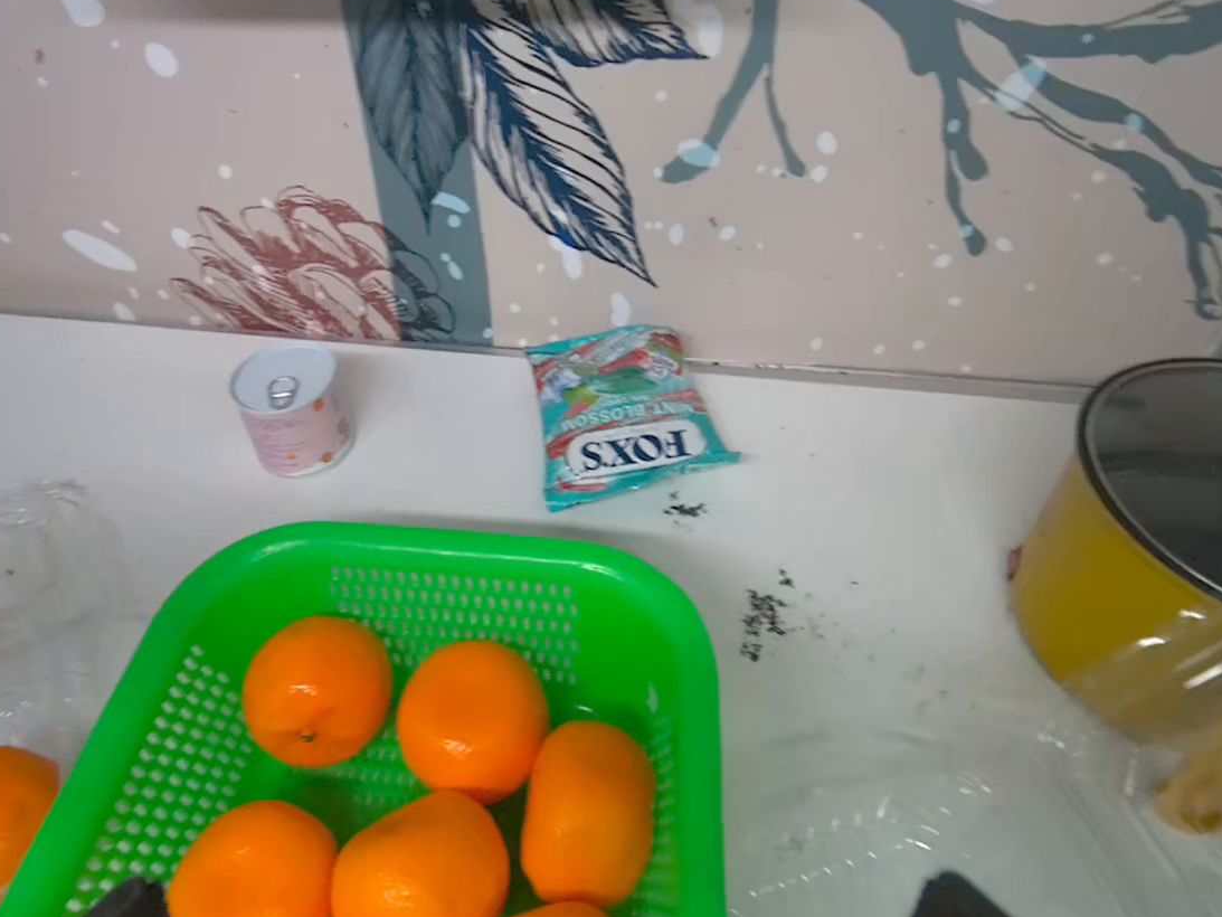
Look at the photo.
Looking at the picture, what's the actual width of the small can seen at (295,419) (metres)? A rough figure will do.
Maybe 0.07 m.
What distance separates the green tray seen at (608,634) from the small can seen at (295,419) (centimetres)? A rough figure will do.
I'd say 27 cm.
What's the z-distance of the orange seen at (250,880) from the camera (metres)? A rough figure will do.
It's 0.32 m away.
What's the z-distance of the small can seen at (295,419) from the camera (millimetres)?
Roughly 520 mm.
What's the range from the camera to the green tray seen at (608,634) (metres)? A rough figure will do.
Around 0.39 m.
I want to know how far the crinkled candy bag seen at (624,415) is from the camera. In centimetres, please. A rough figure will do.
I'd estimate 54 cm.
